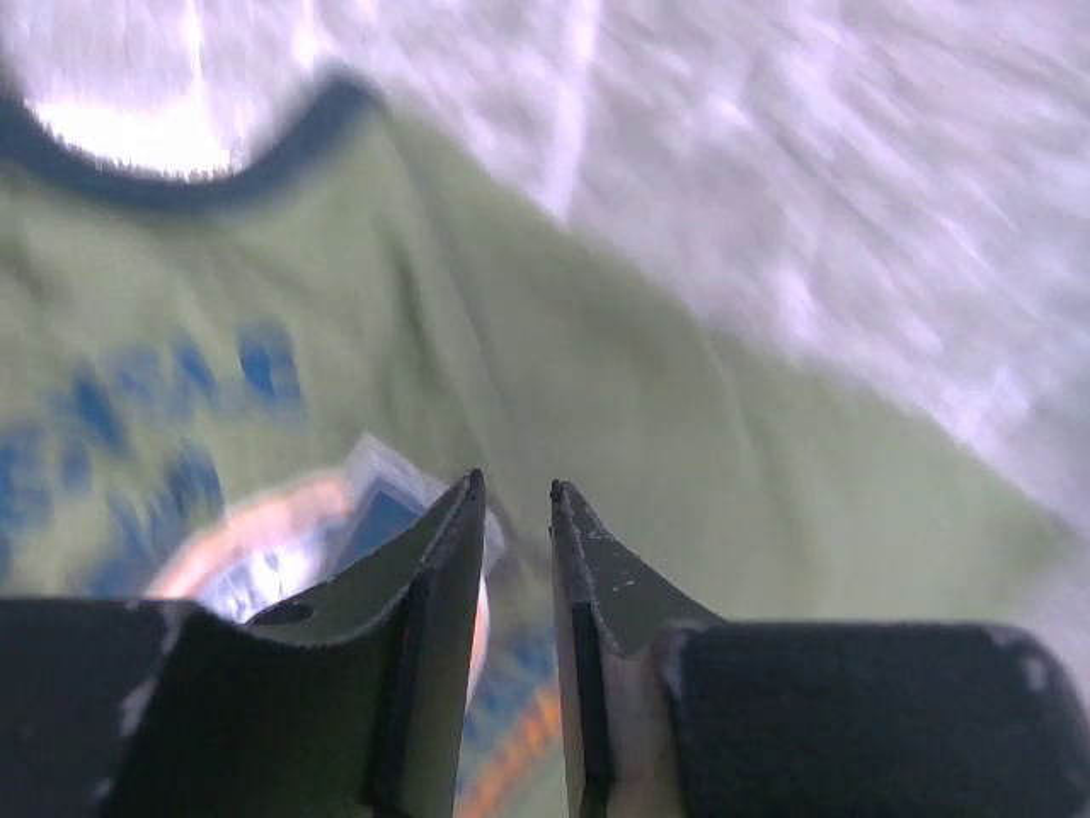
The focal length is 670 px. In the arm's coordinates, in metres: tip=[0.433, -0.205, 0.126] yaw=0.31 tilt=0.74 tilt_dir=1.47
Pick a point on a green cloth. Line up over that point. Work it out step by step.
Green cloth: pixel (210, 339)
Going straight down, the gripper lands at: (427, 400)
Gap right in the image: about -0.073 m
Gap up in the image: about 0.025 m
Image right, in the arm's axes = (cos(yaw), sin(yaw)) = (cos(0.31), sin(0.31)) = (0.952, 0.305)
Image up, in the arm's axes = (-sin(yaw), cos(yaw)) = (-0.305, 0.952)
Move = gap right * image right + gap up * image up = -0.073 * (0.952, 0.305) + 0.025 * (-0.305, 0.952) = (-0.077, 0.002) m
New position = tip + move = (0.433, -0.205) + (-0.077, 0.002) = (0.356, -0.203) m
Distance to move = sqrt((-0.077)^2 + 0.002^2) = 0.077 m
Already lined up (within 0.02 m)? 0.077 >= 0.02, so no
